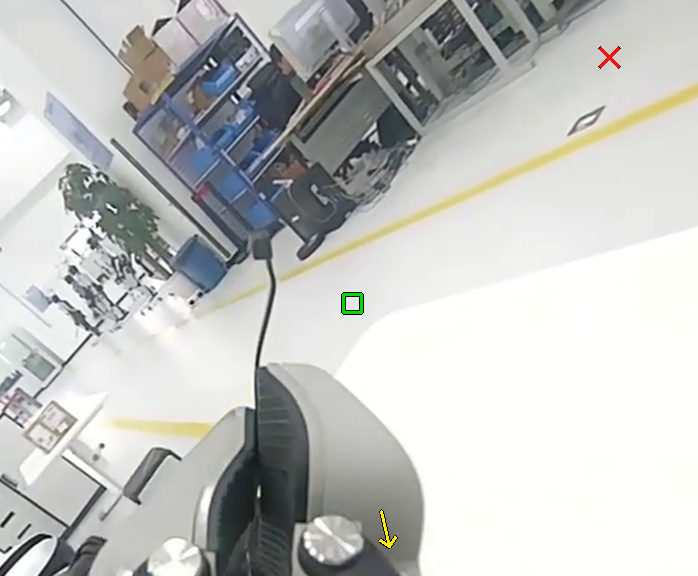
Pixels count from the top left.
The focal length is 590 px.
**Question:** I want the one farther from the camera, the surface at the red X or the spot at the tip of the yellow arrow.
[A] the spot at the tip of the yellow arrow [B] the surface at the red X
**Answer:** B

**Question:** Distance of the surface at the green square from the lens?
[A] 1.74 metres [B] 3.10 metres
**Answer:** B

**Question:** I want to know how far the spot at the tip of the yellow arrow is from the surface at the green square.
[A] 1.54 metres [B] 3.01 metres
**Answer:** B

